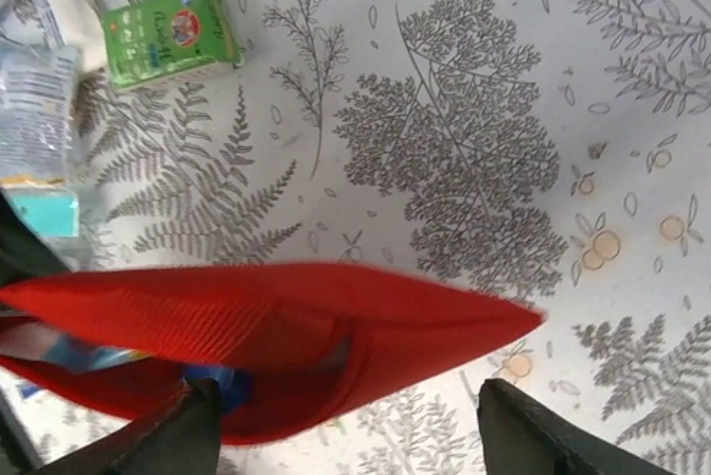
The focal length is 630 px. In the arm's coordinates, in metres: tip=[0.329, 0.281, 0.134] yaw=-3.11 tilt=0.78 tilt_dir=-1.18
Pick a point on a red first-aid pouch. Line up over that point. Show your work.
Red first-aid pouch: pixel (258, 318)
Where the gripper would land: (356, 388)
Offset right in the image: about -0.013 m
Offset up in the image: about 0.020 m
Image right, in the arm's axes = (cos(yaw), sin(yaw)) = (cos(-3.11), sin(-3.11)) = (-1.000, -0.032)
Image up, in the arm's axes = (-sin(yaw), cos(yaw)) = (0.032, -1.000)
Move = offset right * image right + offset up * image up = -0.013 * (-1.000, -0.032) + 0.020 * (0.032, -1.000) = (0.014, -0.020) m
Goal = tip + move = (0.329, 0.281) + (0.014, -0.020) = (0.343, 0.261) m
Distance to move = sqrt(0.014^2 + (-0.020)^2) = 0.024 m
Lined up before moving (within 0.02 m)? 0.024 >= 0.02, so no
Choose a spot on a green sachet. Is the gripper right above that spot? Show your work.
Green sachet: pixel (169, 42)
Where the gripper would land: (356, 388)
Offset right in the image: about -0.122 m
Offset up in the image: about 0.119 m
Image right, in the arm's axes = (cos(yaw), sin(yaw)) = (cos(-3.11), sin(-3.11)) = (-1.000, -0.032)
Image up, in the arm's axes = (-sin(yaw), cos(yaw)) = (0.032, -1.000)
Move = offset right * image right + offset up * image up = -0.122 * (-1.000, -0.032) + 0.119 * (0.032, -1.000) = (0.126, -0.115) m
Goal = tip + move = (0.329, 0.281) + (0.126, -0.115) = (0.455, 0.166) m
Distance to move = sqrt(0.126^2 + (-0.115)^2) = 0.171 m
Lined up (within 0.02 m)? 0.171 >= 0.02, so no
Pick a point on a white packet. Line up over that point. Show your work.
White packet: pixel (29, 71)
Where the gripper would land: (356, 388)
Offset right in the image: about -0.203 m
Offset up in the image: about 0.113 m
Image right, in the arm's axes = (cos(yaw), sin(yaw)) = (cos(-3.11), sin(-3.11)) = (-1.000, -0.032)
Image up, in the arm's axes = (-sin(yaw), cos(yaw)) = (0.032, -1.000)
Move = offset right * image right + offset up * image up = -0.203 * (-1.000, -0.032) + 0.113 * (0.032, -1.000) = (0.207, -0.107) m
Goal = tip + move = (0.329, 0.281) + (0.207, -0.107) = (0.536, 0.174) m
Distance to move = sqrt(0.207^2 + (-0.107)^2) = 0.233 m
Lined up before moving (within 0.02 m)? 0.233 >= 0.02, so no
